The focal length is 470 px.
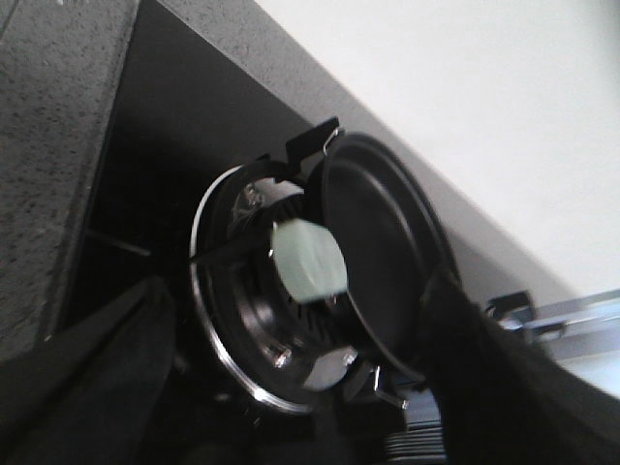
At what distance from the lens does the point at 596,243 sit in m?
0.94

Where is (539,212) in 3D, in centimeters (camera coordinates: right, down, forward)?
(39.5, 0.2, 82.7)

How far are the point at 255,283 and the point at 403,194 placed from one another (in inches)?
5.74

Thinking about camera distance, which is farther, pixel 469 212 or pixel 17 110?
pixel 469 212

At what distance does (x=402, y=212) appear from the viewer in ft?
1.21

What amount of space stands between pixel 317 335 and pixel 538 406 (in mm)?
231

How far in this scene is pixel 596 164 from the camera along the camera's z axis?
2.282 ft

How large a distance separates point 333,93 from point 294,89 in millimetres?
77

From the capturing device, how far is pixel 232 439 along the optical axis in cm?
26.4

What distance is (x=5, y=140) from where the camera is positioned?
0.23m

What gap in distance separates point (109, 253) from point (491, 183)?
2.064ft

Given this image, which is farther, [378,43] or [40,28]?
[378,43]

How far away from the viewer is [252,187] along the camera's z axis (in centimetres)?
33.2

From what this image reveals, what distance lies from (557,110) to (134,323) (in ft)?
2.05

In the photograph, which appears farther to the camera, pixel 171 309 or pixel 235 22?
pixel 235 22

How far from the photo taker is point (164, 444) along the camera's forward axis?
23.3 centimetres

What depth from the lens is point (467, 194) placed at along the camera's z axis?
2.518ft

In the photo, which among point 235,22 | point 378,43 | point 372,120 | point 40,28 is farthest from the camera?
point 372,120

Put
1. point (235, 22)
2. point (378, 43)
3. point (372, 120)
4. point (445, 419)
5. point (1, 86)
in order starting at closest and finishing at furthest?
point (445, 419), point (1, 86), point (235, 22), point (378, 43), point (372, 120)

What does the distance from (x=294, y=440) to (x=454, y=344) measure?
0.775ft

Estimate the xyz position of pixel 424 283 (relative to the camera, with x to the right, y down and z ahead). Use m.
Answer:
(0.086, 0.055, 0.360)

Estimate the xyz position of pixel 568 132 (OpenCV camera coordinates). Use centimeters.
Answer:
(33.8, -10.4, 63.0)

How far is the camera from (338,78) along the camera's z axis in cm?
54.5
